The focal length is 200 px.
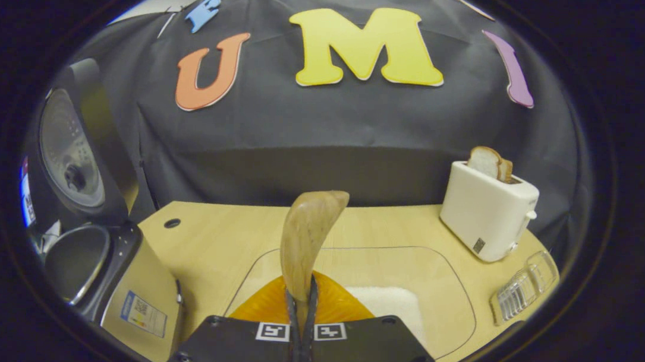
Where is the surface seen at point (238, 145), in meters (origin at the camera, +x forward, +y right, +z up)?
(0.534, -0.244, 0.127)

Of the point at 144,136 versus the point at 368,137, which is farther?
the point at 144,136

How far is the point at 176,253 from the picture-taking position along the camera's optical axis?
30.7cm

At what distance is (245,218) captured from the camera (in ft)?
1.602

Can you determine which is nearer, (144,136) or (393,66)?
(393,66)

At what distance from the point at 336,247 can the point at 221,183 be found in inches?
18.47

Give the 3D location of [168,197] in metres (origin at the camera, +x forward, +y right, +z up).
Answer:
(0.691, -0.698, -0.066)

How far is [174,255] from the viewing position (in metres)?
0.299

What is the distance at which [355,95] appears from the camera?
42.7cm

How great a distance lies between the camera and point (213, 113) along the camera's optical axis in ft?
1.693

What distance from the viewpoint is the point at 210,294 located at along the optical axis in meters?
0.218

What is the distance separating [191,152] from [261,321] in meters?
0.694

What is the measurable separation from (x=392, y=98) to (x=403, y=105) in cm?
3.3

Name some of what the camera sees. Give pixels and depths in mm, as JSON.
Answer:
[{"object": "worktop", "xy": [219, 237], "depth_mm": 387}, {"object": "rice tray", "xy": [397, 256], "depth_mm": 324}, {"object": "wooden spoon", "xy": [306, 241], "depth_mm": 98}]

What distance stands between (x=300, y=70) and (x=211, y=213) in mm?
524

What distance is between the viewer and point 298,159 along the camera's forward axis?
20.37 inches

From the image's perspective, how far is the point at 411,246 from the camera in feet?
1.144

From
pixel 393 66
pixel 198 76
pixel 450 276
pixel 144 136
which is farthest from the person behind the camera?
pixel 144 136
